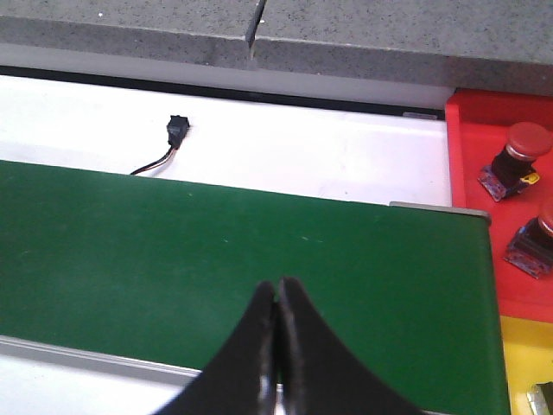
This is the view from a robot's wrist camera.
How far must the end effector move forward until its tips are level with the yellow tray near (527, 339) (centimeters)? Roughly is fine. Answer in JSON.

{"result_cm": 18}

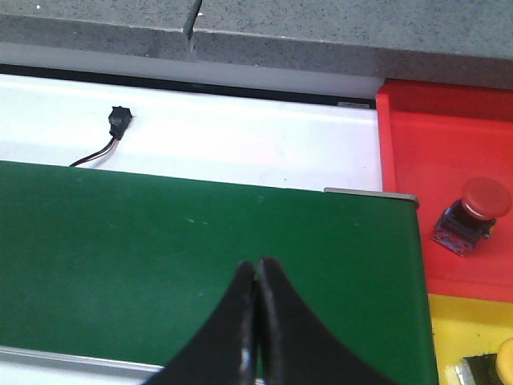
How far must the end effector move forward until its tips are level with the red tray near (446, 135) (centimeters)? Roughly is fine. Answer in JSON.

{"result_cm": 36}

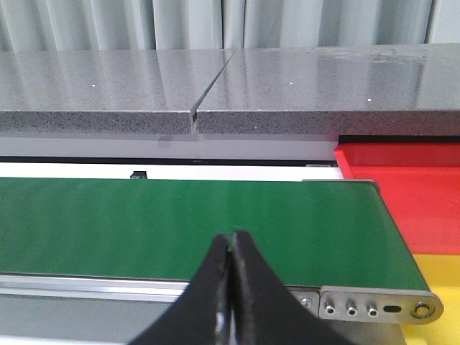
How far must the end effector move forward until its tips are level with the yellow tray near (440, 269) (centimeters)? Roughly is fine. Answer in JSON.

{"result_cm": 18}

